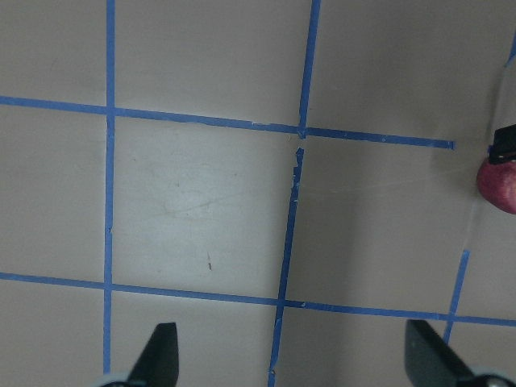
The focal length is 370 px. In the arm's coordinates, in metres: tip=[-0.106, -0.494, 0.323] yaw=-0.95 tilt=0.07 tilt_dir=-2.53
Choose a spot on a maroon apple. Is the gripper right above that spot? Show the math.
Maroon apple: pixel (495, 177)
Spot straight below the gripper: (271, 192)
Error right in the image ≈ 0.262 m
Error up in the image ≈ 0.019 m
Image right, in the arm's axes = (cos(yaw), sin(yaw)) = (cos(-0.95), sin(-0.95)) = (0.582, -0.813)
Image up, in the arm's axes = (-sin(yaw), cos(yaw)) = (0.813, 0.582)
Move = error right × image right + error up × image up = 0.262 × (0.582, -0.813) + 0.019 × (0.813, 0.582) = (0.168, -0.202) m
New position = tip + move = (-0.106, -0.494) + (0.168, -0.202) = (0.062, -0.696) m
Distance to move = √(0.168² + (-0.202)²) = 0.263 m
Lined up (within 0.02 m)? 0.263 ≥ 0.02, so no
